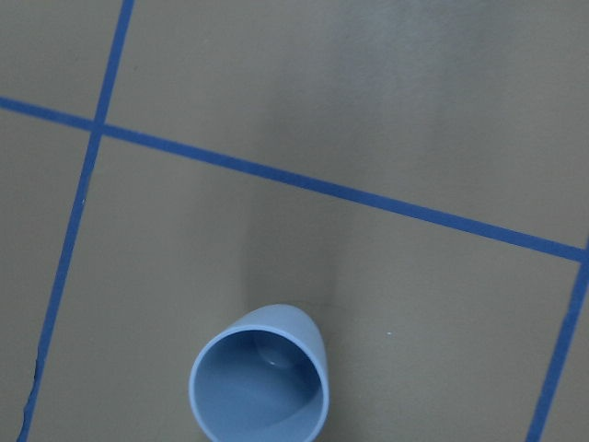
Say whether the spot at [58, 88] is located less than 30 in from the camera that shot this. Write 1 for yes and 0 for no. 1
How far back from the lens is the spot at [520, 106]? 12.5 in
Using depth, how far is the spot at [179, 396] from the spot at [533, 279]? 11.7 in
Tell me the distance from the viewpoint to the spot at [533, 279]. 12.7 in
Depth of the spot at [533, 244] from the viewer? 12.6 in
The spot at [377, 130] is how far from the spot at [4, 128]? 12.5 in
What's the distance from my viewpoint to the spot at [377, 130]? 13.0 in
